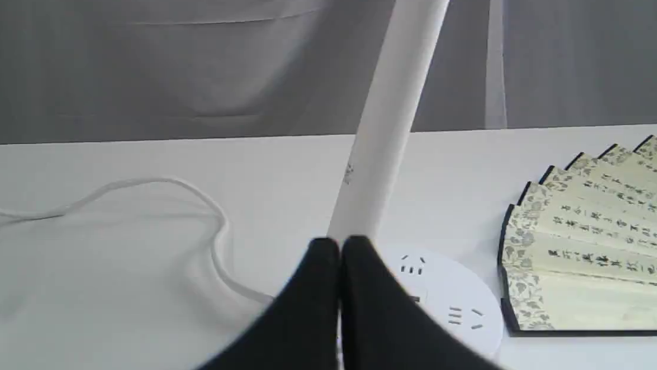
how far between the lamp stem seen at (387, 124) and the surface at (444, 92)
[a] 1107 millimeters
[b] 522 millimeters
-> a
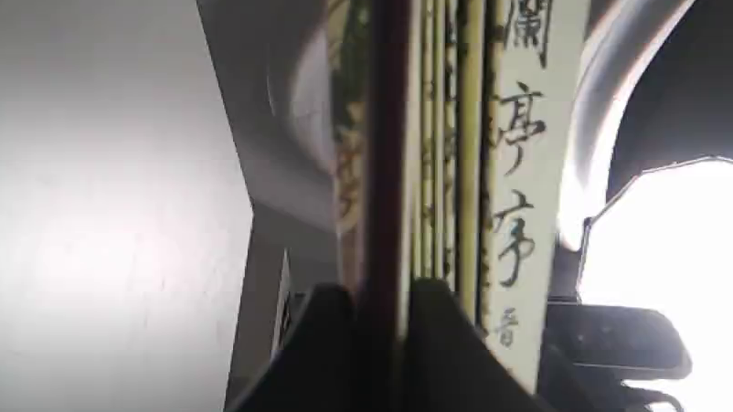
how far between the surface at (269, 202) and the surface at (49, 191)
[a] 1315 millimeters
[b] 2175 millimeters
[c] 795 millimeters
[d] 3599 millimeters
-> b
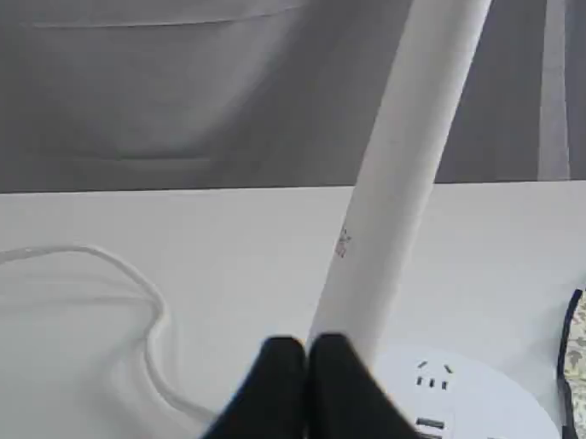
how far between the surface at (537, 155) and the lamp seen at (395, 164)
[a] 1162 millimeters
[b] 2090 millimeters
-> a
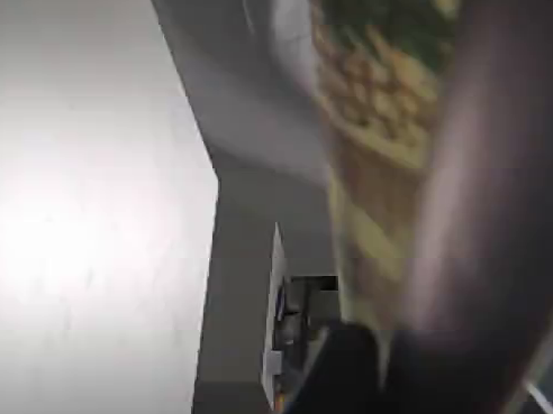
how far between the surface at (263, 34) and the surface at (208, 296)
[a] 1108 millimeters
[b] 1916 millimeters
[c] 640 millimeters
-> c
